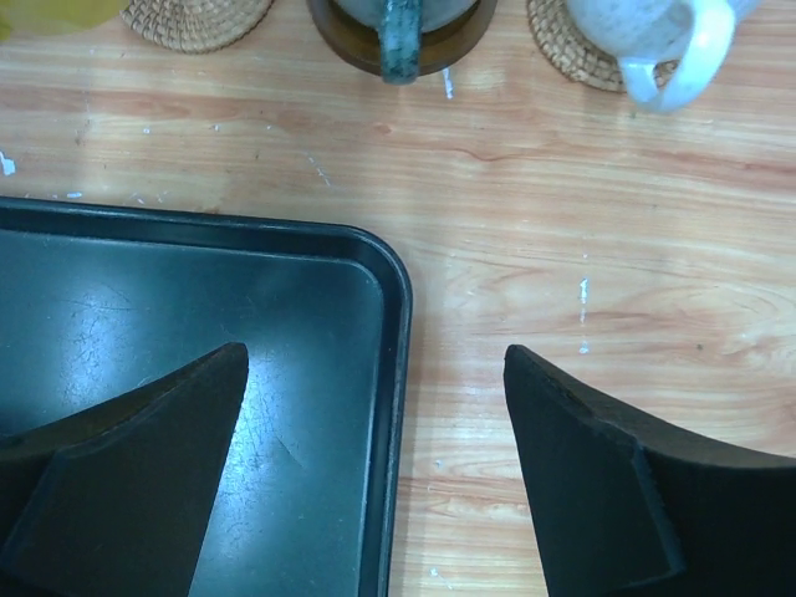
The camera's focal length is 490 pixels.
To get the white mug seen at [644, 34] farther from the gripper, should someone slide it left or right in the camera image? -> Right.
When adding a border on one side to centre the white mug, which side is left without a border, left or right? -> Left.
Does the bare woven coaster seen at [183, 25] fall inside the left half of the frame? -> Yes.
